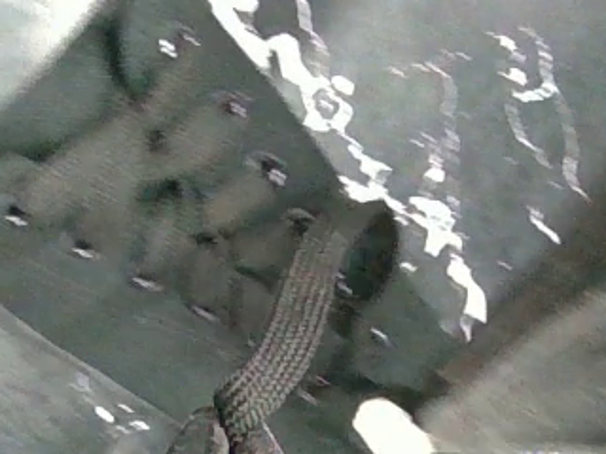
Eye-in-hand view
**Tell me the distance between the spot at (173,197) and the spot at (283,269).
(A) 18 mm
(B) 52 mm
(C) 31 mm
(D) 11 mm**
C

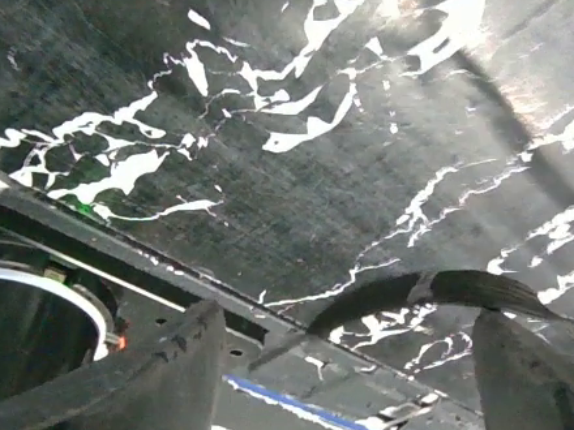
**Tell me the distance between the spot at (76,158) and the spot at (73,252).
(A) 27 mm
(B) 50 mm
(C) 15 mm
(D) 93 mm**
B

